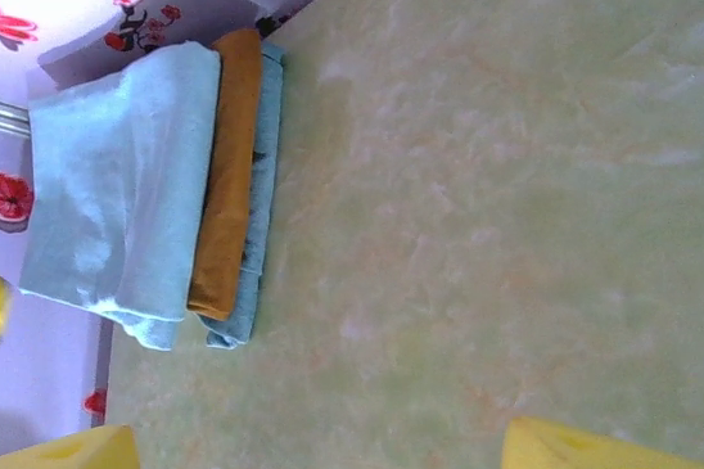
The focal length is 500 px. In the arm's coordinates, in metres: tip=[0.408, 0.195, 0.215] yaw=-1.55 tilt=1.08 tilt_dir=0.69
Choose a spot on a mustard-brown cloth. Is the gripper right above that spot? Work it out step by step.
Mustard-brown cloth: pixel (228, 172)
Where the gripper would land: (667, 422)
Gap right in the image ~ -0.271 m
Gap up in the image ~ 0.213 m
Image right, in the arm's axes = (cos(yaw), sin(yaw)) = (cos(-1.55), sin(-1.55)) = (0.021, -1.000)
Image up, in the arm's axes = (-sin(yaw), cos(yaw)) = (1.000, 0.021)
Move = gap right * image right + gap up * image up = -0.271 * (0.021, -1.000) + 0.213 * (1.000, 0.021) = (0.207, 0.275) m
New position = tip + move = (0.408, 0.195) + (0.207, 0.275) = (0.615, 0.470) m
Distance to move = sqrt(0.207**2 + 0.275**2) = 0.344 m
Lined up (within 0.02 m)? 0.344 >= 0.02, so no
